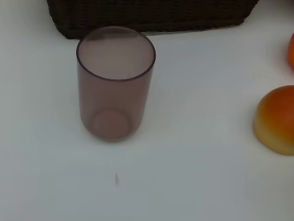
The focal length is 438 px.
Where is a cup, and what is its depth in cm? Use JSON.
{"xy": [115, 82], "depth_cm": 35.2}
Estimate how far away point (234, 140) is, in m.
0.444
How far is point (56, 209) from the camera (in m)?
0.387
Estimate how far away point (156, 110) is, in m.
0.465
